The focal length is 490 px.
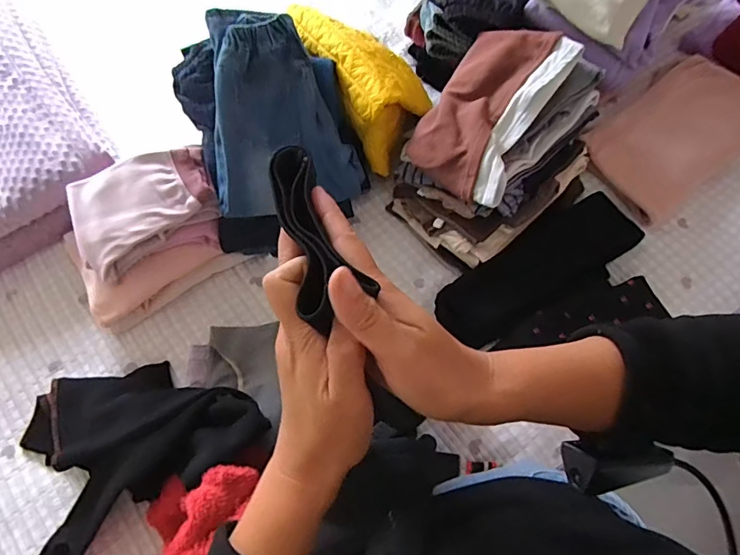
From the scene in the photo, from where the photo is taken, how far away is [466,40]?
1052mm

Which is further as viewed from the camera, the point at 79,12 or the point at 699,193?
the point at 79,12

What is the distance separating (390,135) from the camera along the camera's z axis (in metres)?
0.99

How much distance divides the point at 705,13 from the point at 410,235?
908 mm

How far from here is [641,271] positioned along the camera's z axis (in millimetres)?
956

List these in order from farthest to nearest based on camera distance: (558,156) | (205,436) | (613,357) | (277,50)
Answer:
(558,156), (277,50), (205,436), (613,357)

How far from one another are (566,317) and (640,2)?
2.181 feet

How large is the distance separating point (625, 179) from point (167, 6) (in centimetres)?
129.2

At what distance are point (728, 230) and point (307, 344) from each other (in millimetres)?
1063

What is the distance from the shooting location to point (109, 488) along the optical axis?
80.6 cm

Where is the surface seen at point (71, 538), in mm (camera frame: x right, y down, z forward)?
(-474, 415, 778)

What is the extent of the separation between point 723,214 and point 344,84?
32.40 inches

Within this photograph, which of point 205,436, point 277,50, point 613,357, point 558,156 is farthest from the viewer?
point 558,156

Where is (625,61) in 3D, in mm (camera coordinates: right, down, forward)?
(540, -457, 1035)

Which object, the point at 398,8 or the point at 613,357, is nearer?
the point at 613,357

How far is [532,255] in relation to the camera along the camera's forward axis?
0.94 meters

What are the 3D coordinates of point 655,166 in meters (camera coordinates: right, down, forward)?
(0.599, -0.233, 1.030)

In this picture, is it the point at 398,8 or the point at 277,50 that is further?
the point at 398,8

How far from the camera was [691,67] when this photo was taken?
1117 millimetres

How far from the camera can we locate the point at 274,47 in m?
0.86

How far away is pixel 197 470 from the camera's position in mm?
744

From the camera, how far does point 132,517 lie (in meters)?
0.81

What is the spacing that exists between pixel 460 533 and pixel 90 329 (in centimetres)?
84.7
